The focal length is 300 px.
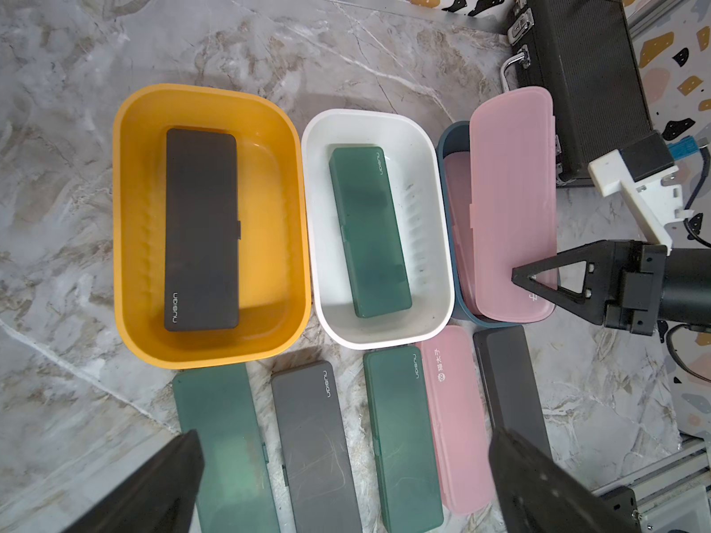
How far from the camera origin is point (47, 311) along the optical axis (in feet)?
0.892

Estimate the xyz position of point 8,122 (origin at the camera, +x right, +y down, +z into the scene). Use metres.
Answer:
(-0.338, -0.131, 0.284)

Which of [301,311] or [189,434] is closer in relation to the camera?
[189,434]

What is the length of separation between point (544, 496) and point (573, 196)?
58.6cm

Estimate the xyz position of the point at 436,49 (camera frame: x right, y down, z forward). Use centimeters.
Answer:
(12.3, -31.1, 47.3)

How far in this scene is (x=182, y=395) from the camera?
27.7 cm

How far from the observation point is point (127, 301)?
247 mm

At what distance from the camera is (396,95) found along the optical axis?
0.435 m

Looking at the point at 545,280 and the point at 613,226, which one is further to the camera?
the point at 613,226

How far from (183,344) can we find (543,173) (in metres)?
0.387

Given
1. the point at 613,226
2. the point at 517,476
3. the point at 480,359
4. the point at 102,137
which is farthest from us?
the point at 613,226

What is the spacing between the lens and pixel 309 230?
297mm

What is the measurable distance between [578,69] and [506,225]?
34.1 cm

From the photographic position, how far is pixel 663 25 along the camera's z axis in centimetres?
56.3

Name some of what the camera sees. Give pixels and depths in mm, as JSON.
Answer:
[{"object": "yellow box", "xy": [122, 222], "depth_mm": 252}, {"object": "pink pencil case", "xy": [510, 198], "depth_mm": 311}]

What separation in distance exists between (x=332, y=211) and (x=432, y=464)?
30.8 centimetres

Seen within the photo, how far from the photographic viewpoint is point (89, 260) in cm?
28.9

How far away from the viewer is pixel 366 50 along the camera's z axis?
43.0 centimetres
